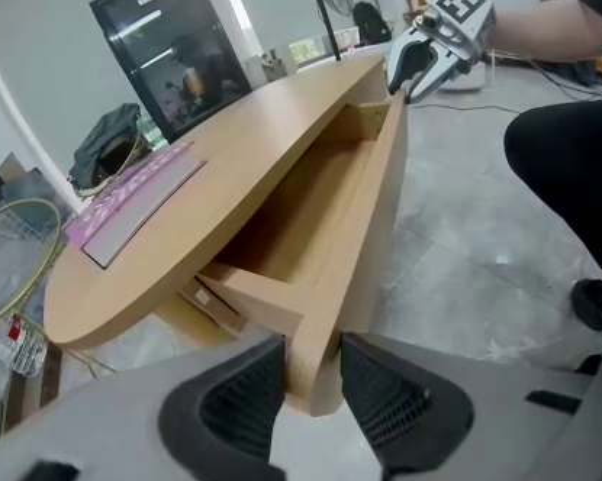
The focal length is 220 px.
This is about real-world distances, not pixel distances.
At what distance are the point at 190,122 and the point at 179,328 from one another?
31.37 inches

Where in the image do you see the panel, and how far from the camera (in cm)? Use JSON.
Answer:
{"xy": [361, 238], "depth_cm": 11.9}

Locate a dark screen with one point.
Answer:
(173, 39)

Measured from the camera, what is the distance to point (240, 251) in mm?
277

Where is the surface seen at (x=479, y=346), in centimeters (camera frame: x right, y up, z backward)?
(38.3, -23.9, -36.9)

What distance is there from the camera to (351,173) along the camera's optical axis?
31.6 centimetres

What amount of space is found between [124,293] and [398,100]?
0.368m

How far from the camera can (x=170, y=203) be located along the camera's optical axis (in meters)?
0.197

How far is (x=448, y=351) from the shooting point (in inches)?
15.50

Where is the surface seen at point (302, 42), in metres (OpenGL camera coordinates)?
(-0.003, 1.844, -1.592)

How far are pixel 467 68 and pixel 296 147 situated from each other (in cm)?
30.5

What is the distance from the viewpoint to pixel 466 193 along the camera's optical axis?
2.068 ft

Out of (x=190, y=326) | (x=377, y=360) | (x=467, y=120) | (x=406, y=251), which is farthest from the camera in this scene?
(x=467, y=120)

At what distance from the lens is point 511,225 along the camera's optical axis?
497mm

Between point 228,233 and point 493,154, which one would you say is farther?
point 493,154

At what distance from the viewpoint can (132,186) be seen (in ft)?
0.624

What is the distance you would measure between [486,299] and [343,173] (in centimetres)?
46.6

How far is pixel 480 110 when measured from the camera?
934 millimetres

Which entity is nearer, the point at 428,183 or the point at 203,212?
the point at 203,212
